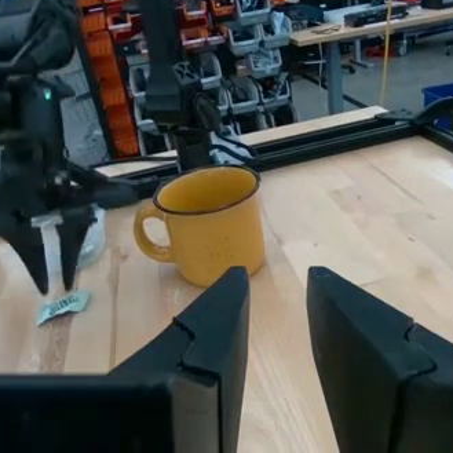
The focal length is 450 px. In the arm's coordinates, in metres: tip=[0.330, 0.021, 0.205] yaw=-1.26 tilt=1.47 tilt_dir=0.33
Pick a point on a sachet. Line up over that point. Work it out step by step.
Sachet: pixel (65, 307)
Where the gripper would land: below the image
Error right in the image ~ -0.229 m
Error up in the image ~ 0.281 m
Image right, in the arm's axes = (cos(yaw), sin(yaw)) = (cos(-1.26), sin(-1.26)) = (0.306, -0.952)
Image up, in the arm's axes = (-sin(yaw), cos(yaw)) = (0.952, 0.306)
Move = error right * image right + error up * image up = -0.229 * (0.306, -0.952) + 0.281 * (0.952, 0.306) = (0.197, 0.304) m
New position = tip + move = (0.330, 0.021) + (0.197, 0.304) = (0.527, 0.325) m
Distance to move = sqrt(0.197**2 + 0.304**2) = 0.362 m
Lined up before moving (within 0.02 m)? 0.362 >= 0.02, so no
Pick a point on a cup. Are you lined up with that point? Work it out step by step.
Cup: pixel (207, 222)
Where the gripper would land: below the image
Error right in the image ~ -0.060 m
Error up in the image ~ 0.275 m
Image right, in the arm's axes = (cos(yaw), sin(yaw)) = (cos(-1.26), sin(-1.26)) = (0.306, -0.952)
Image up, in the arm's axes = (-sin(yaw), cos(yaw)) = (0.952, 0.306)
Move = error right * image right + error up * image up = -0.060 * (0.306, -0.952) + 0.275 * (0.952, 0.306) = (0.243, 0.141) m
New position = tip + move = (0.330, 0.021) + (0.243, 0.141) = (0.573, 0.162) m
Distance to move = sqrt(0.243**2 + 0.141**2) = 0.281 m
Lined up (within 0.02 m)? 0.281 >= 0.02, so no
